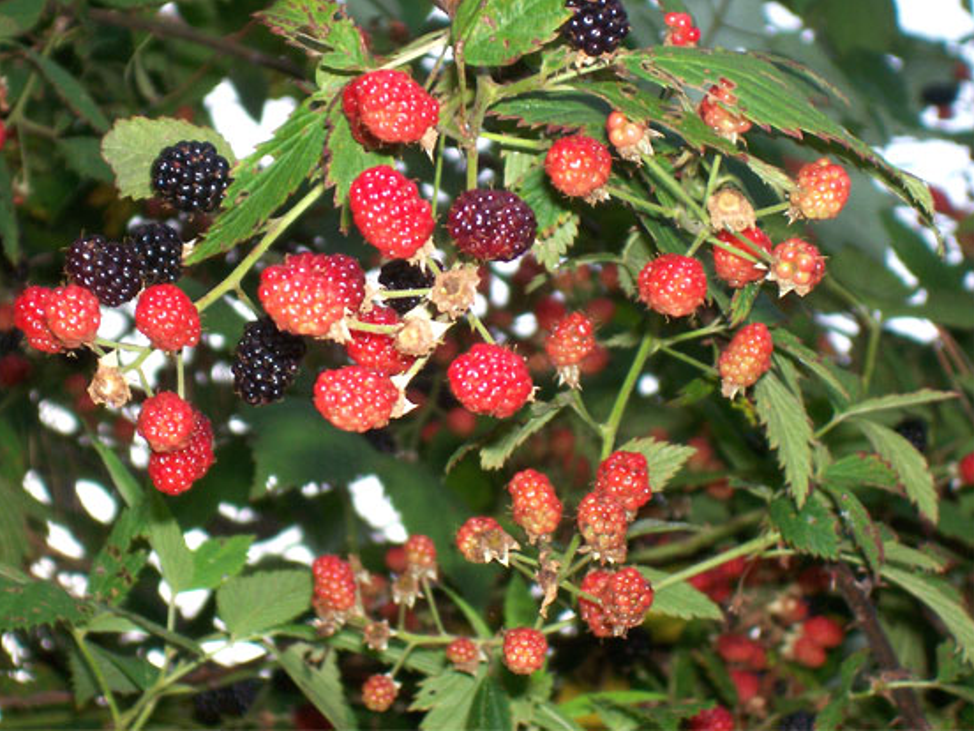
- Let me check the distance from the unripe red blackberry at (491, 225) to the blackberry with white bloom at (265, 362). No need to be exact.
- 2in
